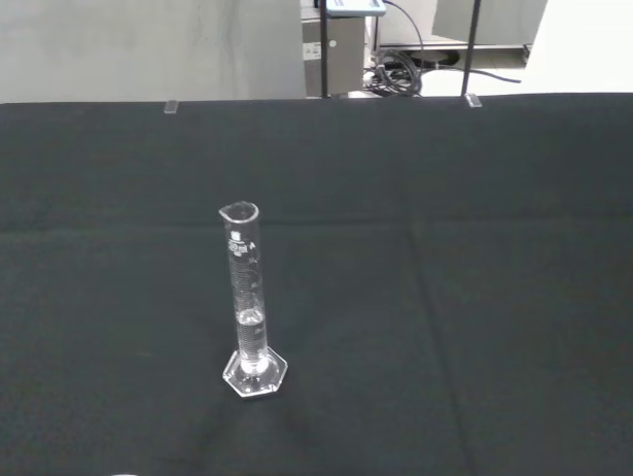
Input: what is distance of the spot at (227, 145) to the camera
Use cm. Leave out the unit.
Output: 93.6
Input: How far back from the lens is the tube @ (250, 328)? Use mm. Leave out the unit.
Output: 557
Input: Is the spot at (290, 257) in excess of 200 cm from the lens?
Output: no
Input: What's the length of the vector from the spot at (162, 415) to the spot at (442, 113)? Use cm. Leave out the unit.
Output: 66.7
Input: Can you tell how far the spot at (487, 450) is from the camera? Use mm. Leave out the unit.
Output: 549
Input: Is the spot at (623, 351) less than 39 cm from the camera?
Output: no
